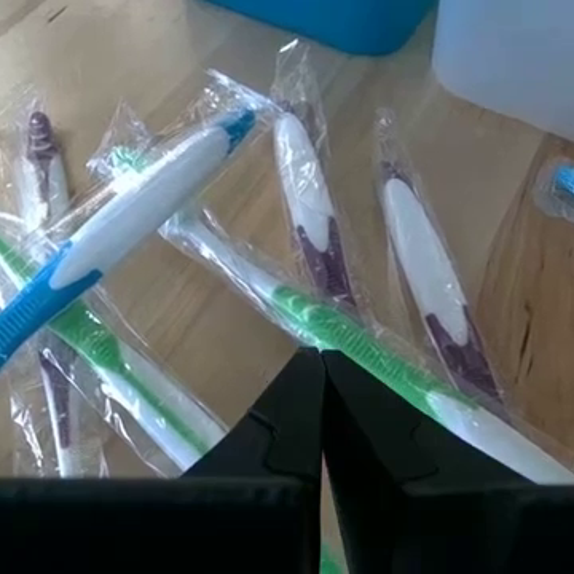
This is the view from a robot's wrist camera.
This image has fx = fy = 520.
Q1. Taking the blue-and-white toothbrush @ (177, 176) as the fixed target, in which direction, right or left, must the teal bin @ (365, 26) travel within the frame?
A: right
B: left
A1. B: left

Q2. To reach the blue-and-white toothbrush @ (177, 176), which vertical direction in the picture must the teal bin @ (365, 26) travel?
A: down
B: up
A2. A: down

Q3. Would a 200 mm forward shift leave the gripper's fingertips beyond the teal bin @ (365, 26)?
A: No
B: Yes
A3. B: Yes

